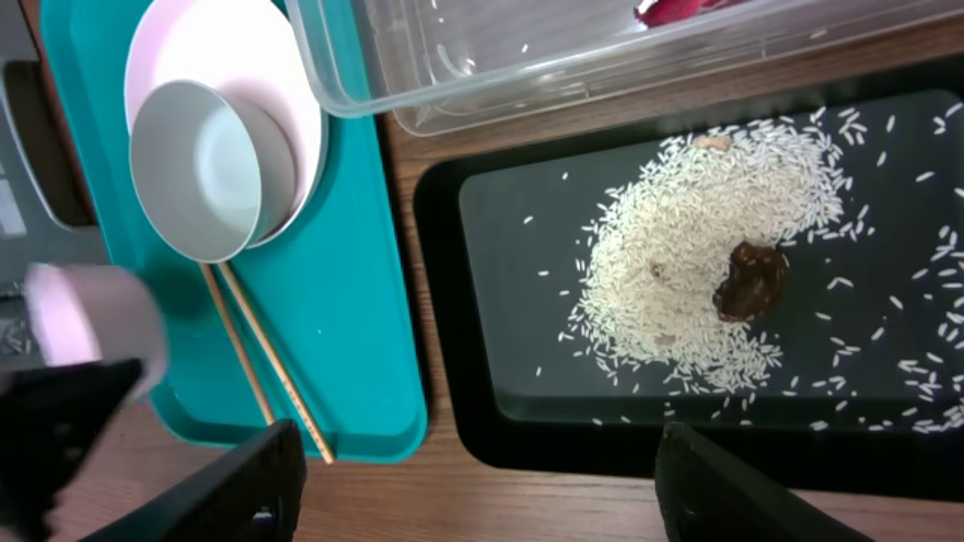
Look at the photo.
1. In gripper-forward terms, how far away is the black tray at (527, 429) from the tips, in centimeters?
approximately 17.9 cm
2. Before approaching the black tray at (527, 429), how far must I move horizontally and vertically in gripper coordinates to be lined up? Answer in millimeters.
right by 32 mm; down by 161 mm
